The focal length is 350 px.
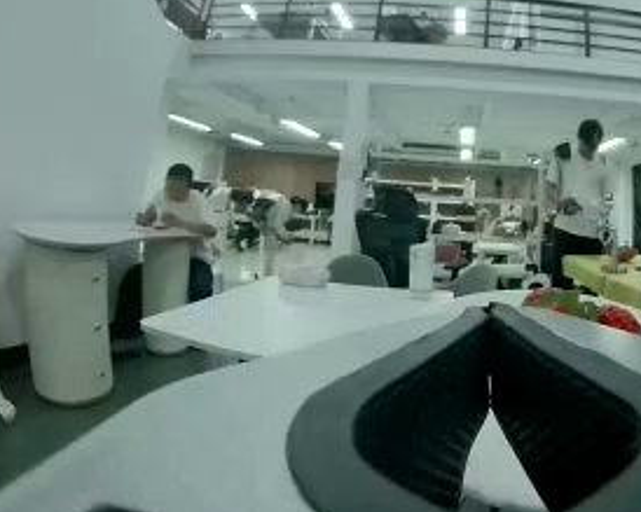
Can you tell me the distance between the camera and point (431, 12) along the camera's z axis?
367.4 centimetres

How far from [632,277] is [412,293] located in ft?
3.864

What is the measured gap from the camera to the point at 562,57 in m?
2.713

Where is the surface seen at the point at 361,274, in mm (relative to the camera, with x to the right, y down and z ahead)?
(193, 94, 1810)

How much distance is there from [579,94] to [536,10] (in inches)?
54.45

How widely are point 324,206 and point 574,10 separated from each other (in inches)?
223.25

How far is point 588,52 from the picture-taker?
9.224ft

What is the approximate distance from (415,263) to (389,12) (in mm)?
4074

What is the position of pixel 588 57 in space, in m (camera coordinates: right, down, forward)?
(2.987, -2.207, 2.820)

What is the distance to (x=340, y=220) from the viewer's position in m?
3.801

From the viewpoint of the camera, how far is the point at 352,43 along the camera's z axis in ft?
11.578

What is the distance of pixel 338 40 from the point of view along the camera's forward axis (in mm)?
3586

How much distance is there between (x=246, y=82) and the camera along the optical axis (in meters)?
4.367

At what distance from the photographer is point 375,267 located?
5.886 ft

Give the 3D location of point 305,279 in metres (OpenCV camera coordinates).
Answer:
(-0.054, 0.083, 1.376)

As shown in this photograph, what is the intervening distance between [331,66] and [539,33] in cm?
263.8

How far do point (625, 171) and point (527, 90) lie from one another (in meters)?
4.673

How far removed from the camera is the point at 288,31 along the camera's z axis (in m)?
4.191
